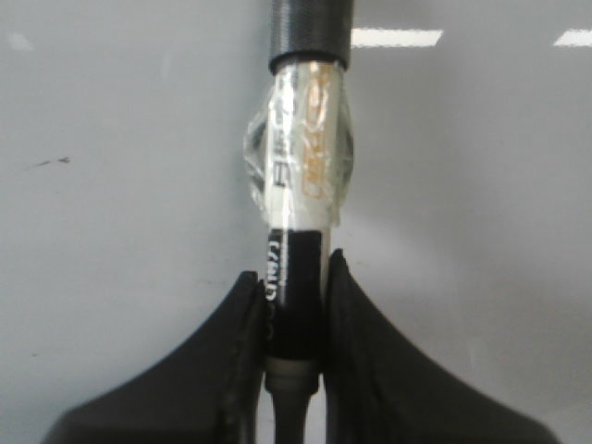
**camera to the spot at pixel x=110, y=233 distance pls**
14.1 cm.

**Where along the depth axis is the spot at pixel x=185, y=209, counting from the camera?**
14.2 cm.

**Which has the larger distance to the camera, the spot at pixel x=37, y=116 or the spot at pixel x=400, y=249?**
The spot at pixel x=400, y=249.

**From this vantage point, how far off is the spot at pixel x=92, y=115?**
13.1 cm.

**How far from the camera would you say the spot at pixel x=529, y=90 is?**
14.2 cm.

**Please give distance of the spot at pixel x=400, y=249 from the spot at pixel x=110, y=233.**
9.3 cm.

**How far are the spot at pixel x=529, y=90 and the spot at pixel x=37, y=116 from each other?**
14.7 cm.

